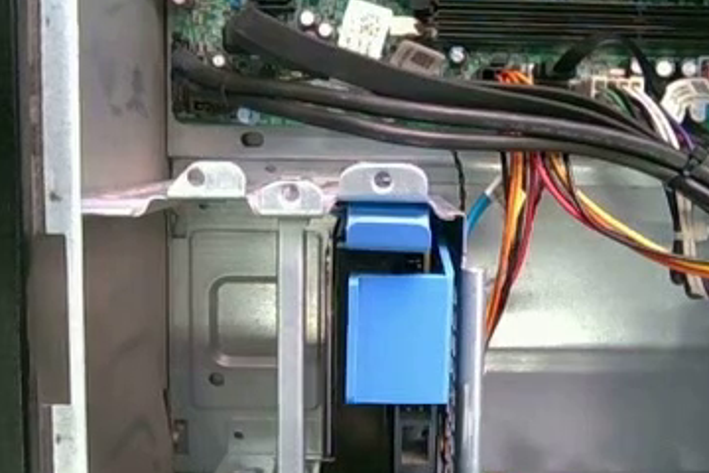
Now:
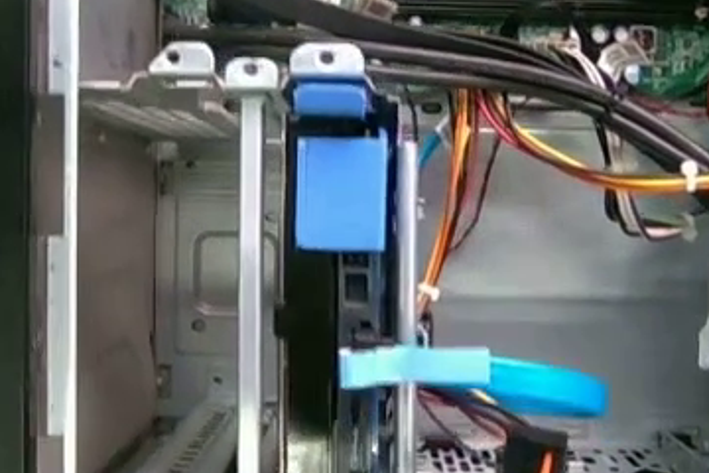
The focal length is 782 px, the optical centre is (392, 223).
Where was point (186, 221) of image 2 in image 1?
[200, 264]
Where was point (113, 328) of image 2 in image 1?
[125, 410]
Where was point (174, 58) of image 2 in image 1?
[196, 178]
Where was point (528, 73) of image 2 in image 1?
[594, 135]
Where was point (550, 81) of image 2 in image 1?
[618, 143]
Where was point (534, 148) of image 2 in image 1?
[601, 223]
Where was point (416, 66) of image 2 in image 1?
[467, 128]
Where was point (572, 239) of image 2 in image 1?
[621, 284]
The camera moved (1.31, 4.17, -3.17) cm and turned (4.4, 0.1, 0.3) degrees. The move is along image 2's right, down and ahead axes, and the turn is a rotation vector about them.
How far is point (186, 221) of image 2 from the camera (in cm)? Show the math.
Match in image 1: (200, 264)
Lens distortion: small
Without the rotation = (200, 264) rotated by (-4.4, -0.1, -0.3) degrees = (198, 326)
Parallax in y = 326 - 221 = 105 px
Pixels from centre = 326 - 223 = 103 px
Depth = (focal length * move down - pixels from centre * move ahead) / parallax = (782 * 4.17 - 103 * (-3.17)) / 105 = (3260.94 - (-326.51)) / 105 = 3587.45 / 105 = 34.2 cm
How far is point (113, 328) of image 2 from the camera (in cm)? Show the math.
Match in image 1: (125, 410)
Lens distortion: small
Without the rotation = (125, 410) rotated by (-4.4, -0.1, -0.3) degrees = (119, 476)
Parallax in y = 476 - 328 = 148 px
Pixels from centre = 476 - 223 = 253 px
Depth = (focal length * move down - pixels from centre * move ahead) / parallax = (782 * 4.17 - 253 * (-3.17)) / 148 = (3260.94 - (-802.01)) / 148 = 4062.95 / 148 = 27.5 cm
